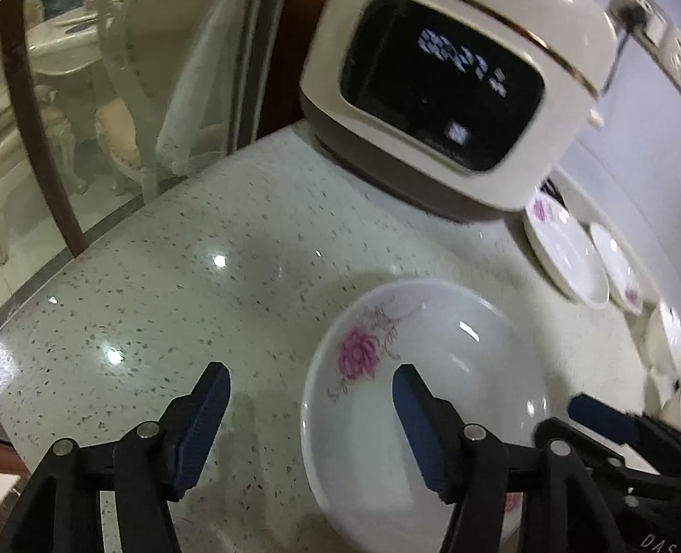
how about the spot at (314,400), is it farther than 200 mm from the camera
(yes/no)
no

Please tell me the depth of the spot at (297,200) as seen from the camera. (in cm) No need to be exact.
21

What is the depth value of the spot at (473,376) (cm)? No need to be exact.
16

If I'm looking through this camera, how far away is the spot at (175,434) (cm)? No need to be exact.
7

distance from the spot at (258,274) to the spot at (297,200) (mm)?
65

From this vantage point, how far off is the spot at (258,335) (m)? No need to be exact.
0.15

